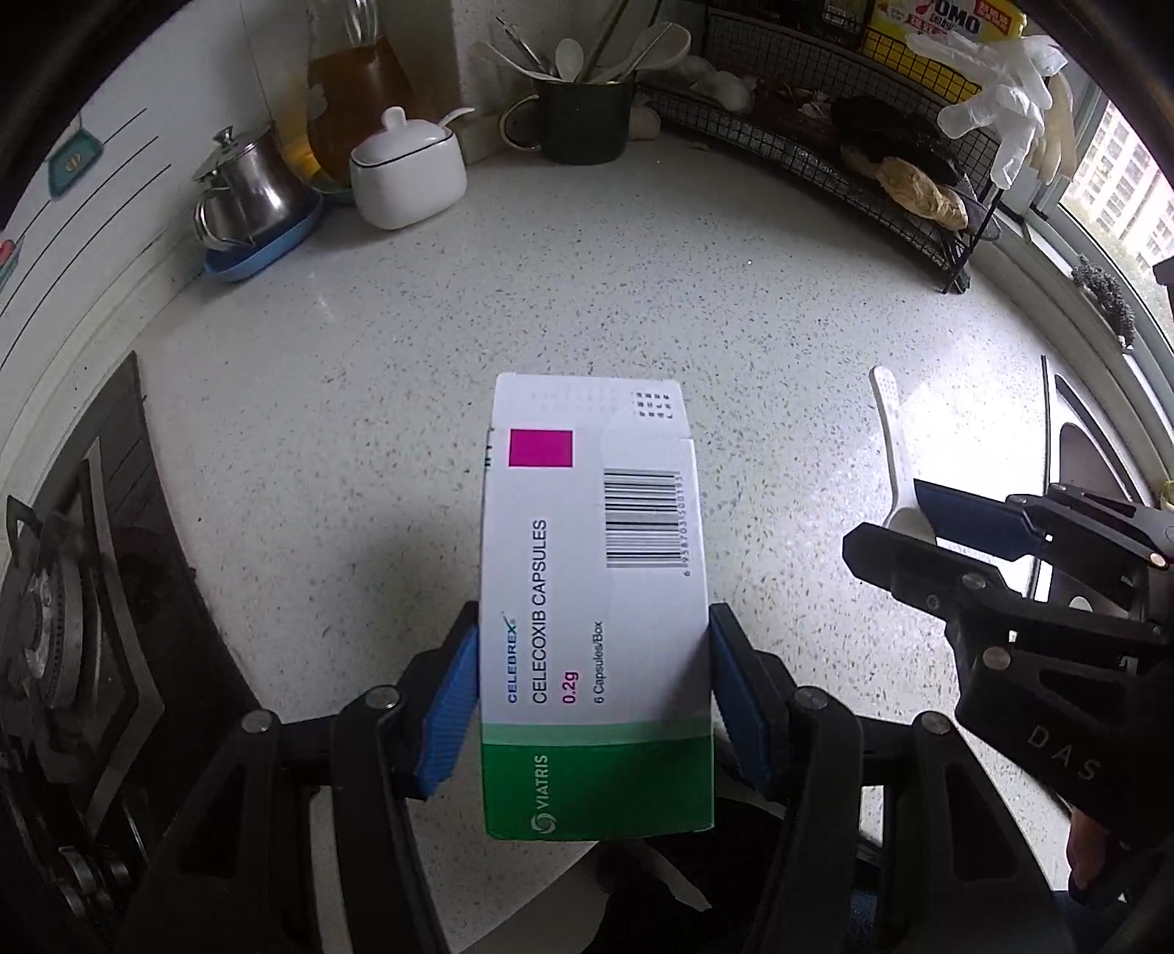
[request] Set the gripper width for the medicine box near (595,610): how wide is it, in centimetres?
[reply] roughly 5.4 cm
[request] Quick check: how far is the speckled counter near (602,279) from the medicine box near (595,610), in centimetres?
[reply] roughly 23.0 cm
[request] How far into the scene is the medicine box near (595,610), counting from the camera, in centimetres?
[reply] roughly 10.1 cm
